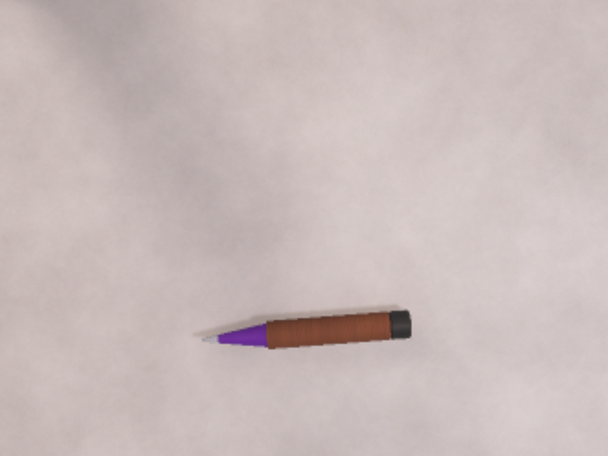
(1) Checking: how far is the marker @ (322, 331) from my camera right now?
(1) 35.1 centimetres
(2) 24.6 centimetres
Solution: (1)
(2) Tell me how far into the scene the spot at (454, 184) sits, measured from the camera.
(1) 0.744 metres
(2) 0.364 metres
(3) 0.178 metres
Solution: (2)
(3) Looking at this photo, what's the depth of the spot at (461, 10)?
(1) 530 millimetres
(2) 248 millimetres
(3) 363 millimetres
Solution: (3)
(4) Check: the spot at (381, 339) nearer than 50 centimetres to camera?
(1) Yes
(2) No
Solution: (1)
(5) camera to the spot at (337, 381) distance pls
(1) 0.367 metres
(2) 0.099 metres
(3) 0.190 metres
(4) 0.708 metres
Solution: (1)
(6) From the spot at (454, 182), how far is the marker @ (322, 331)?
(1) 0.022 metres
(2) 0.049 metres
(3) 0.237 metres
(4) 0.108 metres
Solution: (4)
